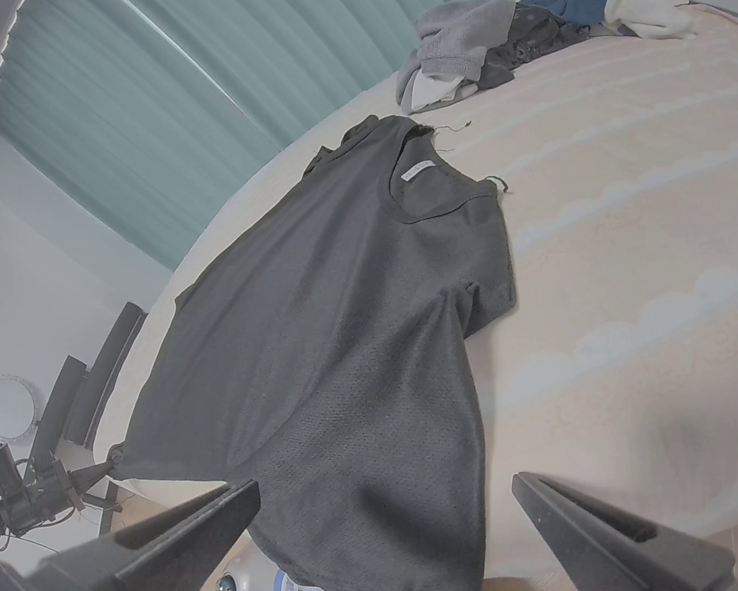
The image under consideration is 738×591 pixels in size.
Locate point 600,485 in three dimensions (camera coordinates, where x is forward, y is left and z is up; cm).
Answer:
(6.2, -7.9, -6.1)

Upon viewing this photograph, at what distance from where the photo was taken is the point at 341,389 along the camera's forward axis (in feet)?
0.426

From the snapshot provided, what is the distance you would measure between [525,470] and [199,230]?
2528mm

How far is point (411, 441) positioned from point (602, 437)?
7.4 centimetres

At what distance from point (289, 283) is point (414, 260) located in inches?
5.45

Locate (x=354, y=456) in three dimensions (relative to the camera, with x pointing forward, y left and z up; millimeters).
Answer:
(111, 7, -71)

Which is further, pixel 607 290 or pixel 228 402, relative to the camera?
pixel 228 402

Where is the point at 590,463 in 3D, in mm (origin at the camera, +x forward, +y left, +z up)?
(67, -77, -54)

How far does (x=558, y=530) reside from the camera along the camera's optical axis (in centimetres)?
4.9

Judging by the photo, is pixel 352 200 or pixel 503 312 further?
pixel 352 200

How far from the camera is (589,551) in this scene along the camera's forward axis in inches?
1.42

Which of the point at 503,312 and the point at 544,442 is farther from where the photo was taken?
the point at 503,312

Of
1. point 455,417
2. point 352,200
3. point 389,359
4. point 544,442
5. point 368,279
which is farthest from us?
point 352,200

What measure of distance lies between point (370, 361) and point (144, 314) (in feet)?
8.605

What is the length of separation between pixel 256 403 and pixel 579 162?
28.5 centimetres

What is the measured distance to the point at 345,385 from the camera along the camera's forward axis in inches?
5.14

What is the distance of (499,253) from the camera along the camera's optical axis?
0.467 ft

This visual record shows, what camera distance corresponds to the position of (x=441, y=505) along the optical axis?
0.087 meters

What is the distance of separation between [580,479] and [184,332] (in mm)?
522

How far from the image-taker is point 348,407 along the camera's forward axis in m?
0.125

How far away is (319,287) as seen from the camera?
0.762 feet

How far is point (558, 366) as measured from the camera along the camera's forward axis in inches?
3.65

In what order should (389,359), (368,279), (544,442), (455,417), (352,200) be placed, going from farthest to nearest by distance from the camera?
(352,200) > (368,279) > (389,359) > (455,417) > (544,442)
